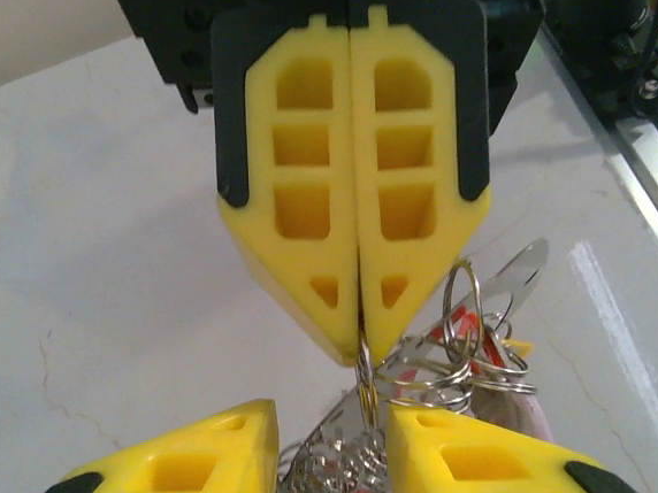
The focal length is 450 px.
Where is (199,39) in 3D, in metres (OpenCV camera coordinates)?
(-0.031, -0.049, 0.108)

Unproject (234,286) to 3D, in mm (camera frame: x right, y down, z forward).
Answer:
(-76, 32, 363)

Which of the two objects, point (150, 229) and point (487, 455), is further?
point (150, 229)

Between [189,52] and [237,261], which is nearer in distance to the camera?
[189,52]

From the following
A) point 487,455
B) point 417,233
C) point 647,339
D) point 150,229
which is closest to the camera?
point 487,455

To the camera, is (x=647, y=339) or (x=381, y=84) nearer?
(x=381, y=84)

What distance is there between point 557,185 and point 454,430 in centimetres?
30.3

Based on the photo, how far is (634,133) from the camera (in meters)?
0.34

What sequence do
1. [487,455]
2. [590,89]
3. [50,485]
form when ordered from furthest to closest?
1. [590,89]
2. [50,485]
3. [487,455]

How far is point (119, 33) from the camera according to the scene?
65.3 centimetres

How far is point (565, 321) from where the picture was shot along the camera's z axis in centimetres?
28.5

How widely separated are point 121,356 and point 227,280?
10.5cm

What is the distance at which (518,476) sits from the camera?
0.212ft

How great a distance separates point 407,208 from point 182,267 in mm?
332

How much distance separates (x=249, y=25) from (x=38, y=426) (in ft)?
1.27

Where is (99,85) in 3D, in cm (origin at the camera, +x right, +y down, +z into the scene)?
(-28.5, -20.0, 55.6)

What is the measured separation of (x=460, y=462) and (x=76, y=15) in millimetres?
753

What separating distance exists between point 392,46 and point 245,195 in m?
0.04

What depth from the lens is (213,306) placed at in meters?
0.36

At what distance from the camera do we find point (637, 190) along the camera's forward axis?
313mm

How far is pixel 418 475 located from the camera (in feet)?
0.21

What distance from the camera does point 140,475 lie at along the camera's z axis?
6.4 cm

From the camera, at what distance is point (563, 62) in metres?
0.38
